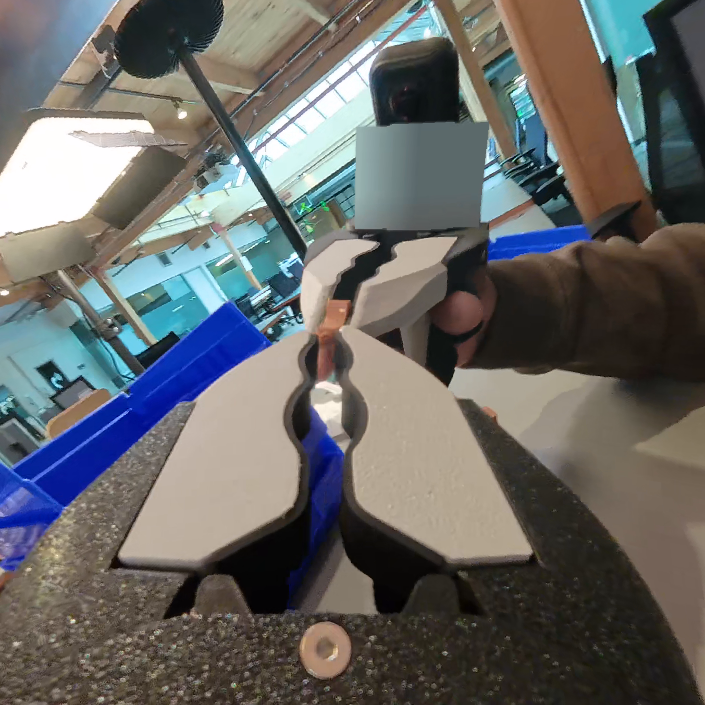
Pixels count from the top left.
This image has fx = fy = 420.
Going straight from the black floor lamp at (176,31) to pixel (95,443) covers 1.51 m.
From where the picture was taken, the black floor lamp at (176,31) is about 1.40 m away.
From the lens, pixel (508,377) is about 0.47 m away.
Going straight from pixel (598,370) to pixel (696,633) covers 0.18 m.
